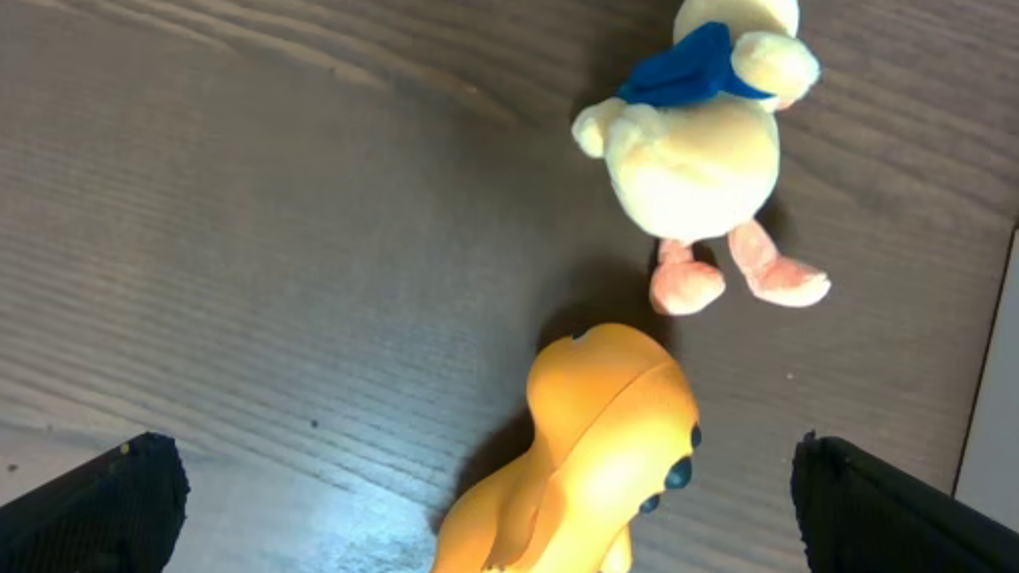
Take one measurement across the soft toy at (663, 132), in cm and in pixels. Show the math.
Actual size ≈ 8.0 cm
Edge pixels: (576, 137), (774, 126)
Size in pixels = √((774 − 576)² + (137 − 126)²) = 198 px
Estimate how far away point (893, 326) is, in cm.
29.6
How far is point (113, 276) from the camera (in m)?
0.296
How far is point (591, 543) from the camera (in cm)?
22.8
